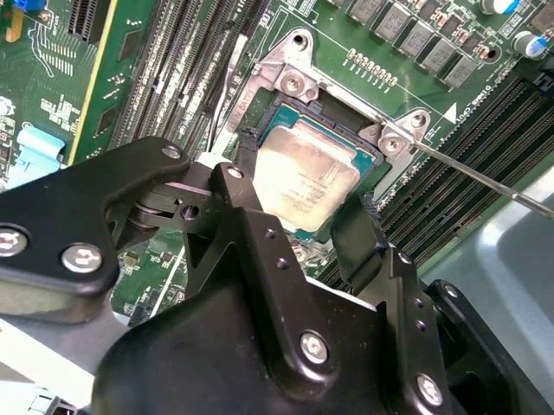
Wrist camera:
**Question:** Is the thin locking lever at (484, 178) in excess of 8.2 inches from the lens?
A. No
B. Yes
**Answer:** A. No

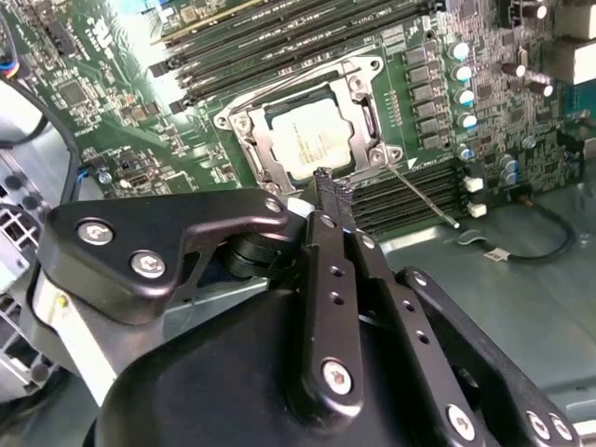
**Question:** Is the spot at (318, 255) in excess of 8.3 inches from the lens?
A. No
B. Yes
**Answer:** A. No

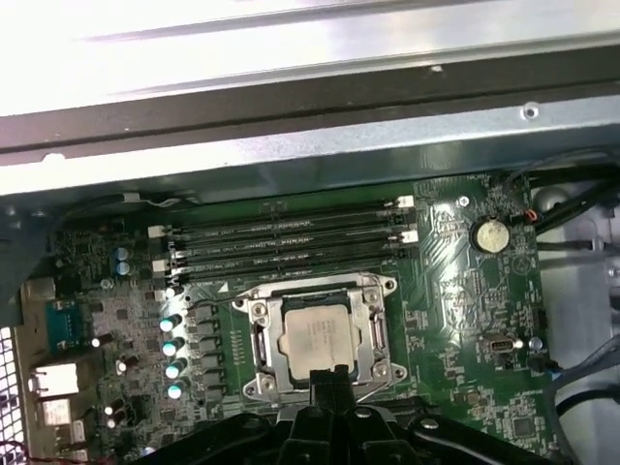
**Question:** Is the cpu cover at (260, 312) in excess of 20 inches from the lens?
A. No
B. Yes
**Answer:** A. No

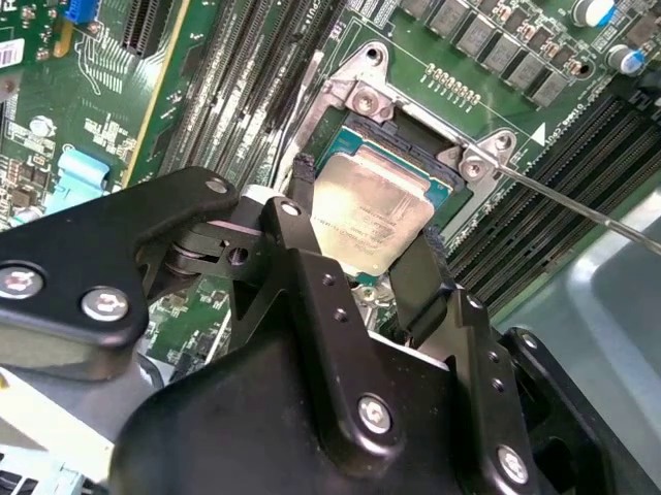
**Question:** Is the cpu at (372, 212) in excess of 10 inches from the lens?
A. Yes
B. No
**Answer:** B. No

